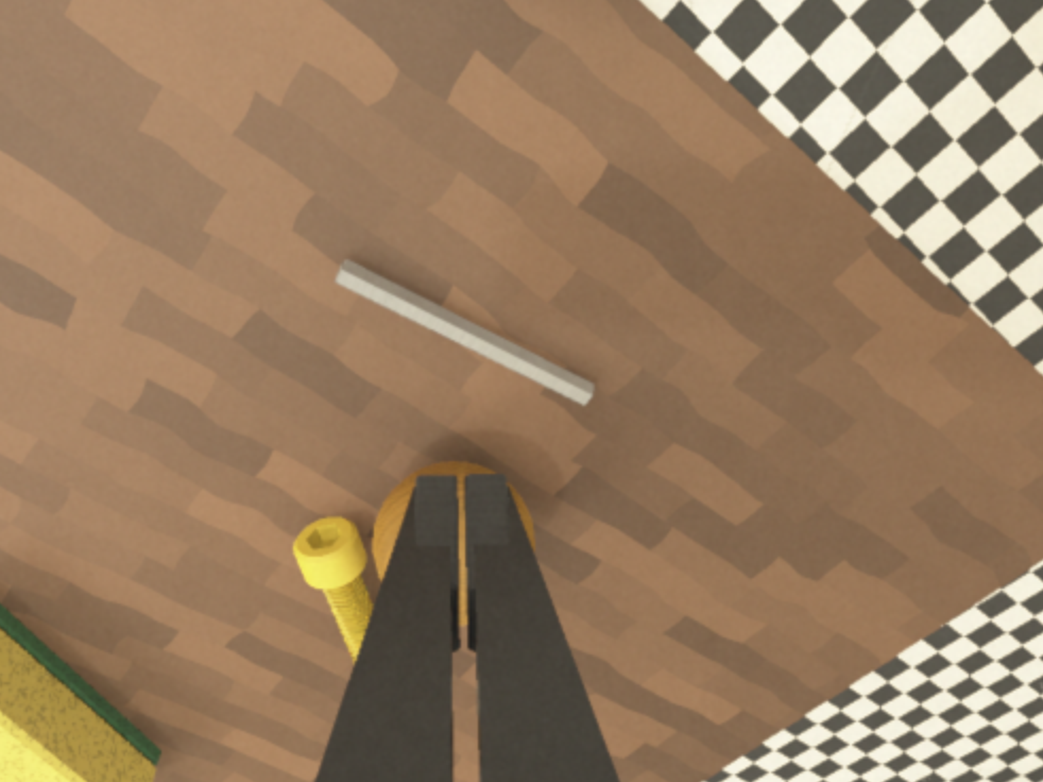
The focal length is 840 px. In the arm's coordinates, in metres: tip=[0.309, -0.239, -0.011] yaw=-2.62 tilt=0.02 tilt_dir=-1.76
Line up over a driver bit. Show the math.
Driver bit: pixel (462, 332)
Going straight down, the gripper lands at: (452, 282)
Error right in the image ≈ 0.002 m
Error up in the image ≈ -0.010 m
Image right, in the arm's axes = (cos(yaw), sin(yaw)) = (cos(-2.62), sin(-2.62)) = (-0.867, -0.498)
Image up, in the arm's axes = (-sin(yaw), cos(yaw)) = (0.498, -0.867)
Move = error right * image right + error up * image up = 0.002 * (-0.867, -0.498) + (-0.010) * (0.498, -0.867) = (-0.007, 0.008) m
Goal = tip + move = (0.309, -0.239) + (-0.007, 0.008) = (0.302, -0.231) m
Distance to move = sqrt((-0.007)^2 + 0.008^2) = 0.011 m
Lined up to begin with (within 0.02 m)? 0.011 < 0.02, so yes
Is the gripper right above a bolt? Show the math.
Bolt: pixel (338, 574)
Going straight down, the gripper lands at: (452, 282)
Error right in the image ≈ -0.033 m
Error up in the image ≈ -0.079 m
Image right, in the arm's axes = (cos(yaw), sin(yaw)) = (cos(-2.62), sin(-2.62)) = (-0.867, -0.498)
Image up, in the arm's axes = (-sin(yaw), cos(yaw)) = (0.498, -0.867)
Move = error right * image right + error up * image up = -0.033 * (-0.867, -0.498) + (-0.079) * (0.498, -0.867) = (-0.011, 0.085) m
Goal = tip + move = (0.309, -0.239) + (-0.011, 0.085) = (0.298, -0.154) m
Distance to move = sqrt((-0.011)^2 + 0.085^2) = 0.086 m
Lined up (within 0.02 m)? 0.086 >= 0.02, so no
